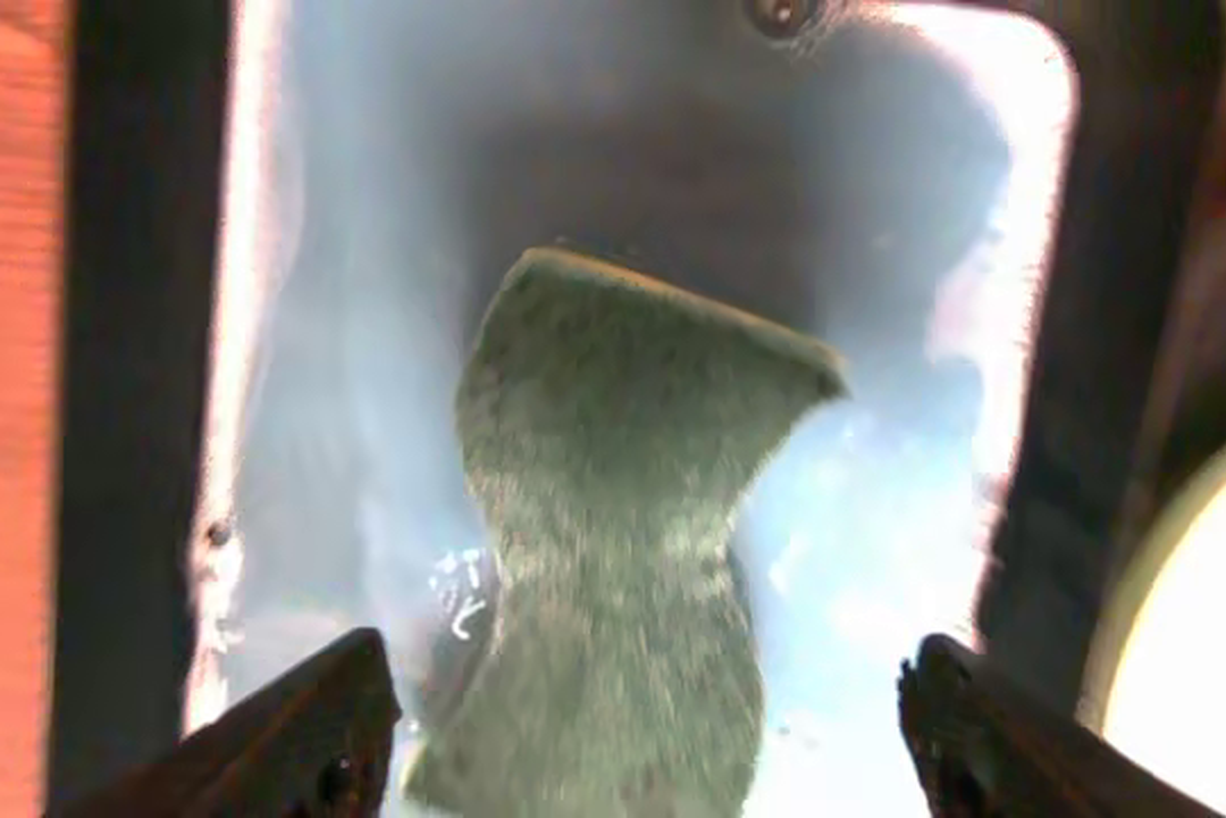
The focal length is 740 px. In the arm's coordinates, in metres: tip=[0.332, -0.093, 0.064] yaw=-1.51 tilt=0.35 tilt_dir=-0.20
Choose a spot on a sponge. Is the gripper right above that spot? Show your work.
Sponge: pixel (636, 394)
Going straight down, the gripper lands at: (622, 559)
Offset right in the image ≈ 0.002 m
Offset up in the image ≈ 0.032 m
Image right, in the arm's axes = (cos(yaw), sin(yaw)) = (cos(-1.51), sin(-1.51)) = (0.061, -0.998)
Image up, in the arm's axes = (-sin(yaw), cos(yaw)) = (0.998, 0.061)
Move = offset right × image right + offset up × image up = 0.002 × (0.061, -0.998) + 0.032 × (0.998, 0.061) = (0.032, 0.000) m
Target = tip + move = (0.332, -0.093) + (0.032, 0.000) = (0.364, -0.093) m
Length of the move = √(0.032² + 0.000²) = 0.032 m
Lined up (within 0.02 m)? 0.032 ≥ 0.02, so no
